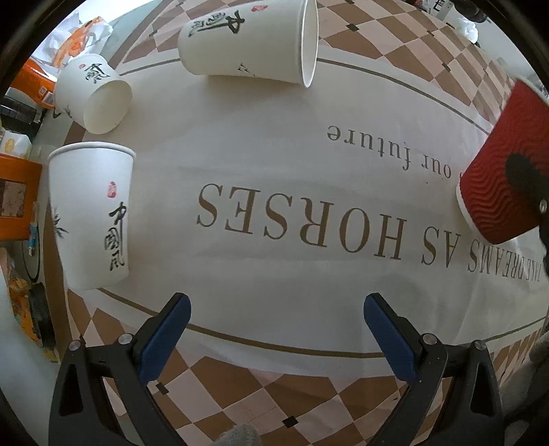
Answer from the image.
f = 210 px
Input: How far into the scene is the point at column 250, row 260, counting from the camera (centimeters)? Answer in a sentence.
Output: The point at column 250, row 260 has a depth from the camera of 13.3 cm.
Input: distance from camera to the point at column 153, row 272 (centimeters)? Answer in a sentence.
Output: The point at column 153, row 272 appears at a camera distance of 13.6 cm.
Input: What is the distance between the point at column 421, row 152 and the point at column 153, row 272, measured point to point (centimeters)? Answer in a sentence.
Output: Measured point to point, the point at column 421, row 152 and the point at column 153, row 272 are 22.5 cm apart.
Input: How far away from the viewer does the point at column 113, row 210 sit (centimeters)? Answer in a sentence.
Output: The depth of the point at column 113, row 210 is 10.3 cm.
